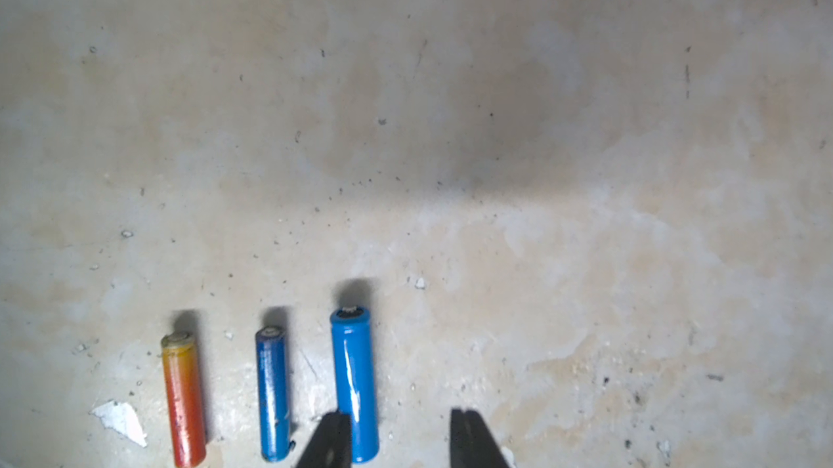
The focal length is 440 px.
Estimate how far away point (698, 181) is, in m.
0.167
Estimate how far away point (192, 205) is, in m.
0.148
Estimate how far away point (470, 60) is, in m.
0.153
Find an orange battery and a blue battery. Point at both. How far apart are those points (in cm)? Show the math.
Orange battery: pixel (182, 379), depth ~ 14.5 cm
Blue battery: pixel (349, 321), depth ~ 14.7 cm
Difference across the image ~ 5.8 cm
Depth difference = 14.7 - 14.5 = 0.2 cm
Straight-line distance = sqrt(difference across the image**2 + depth difference**2) = sqrt(5.8**2 + 0.2**2) = 5.8 cm
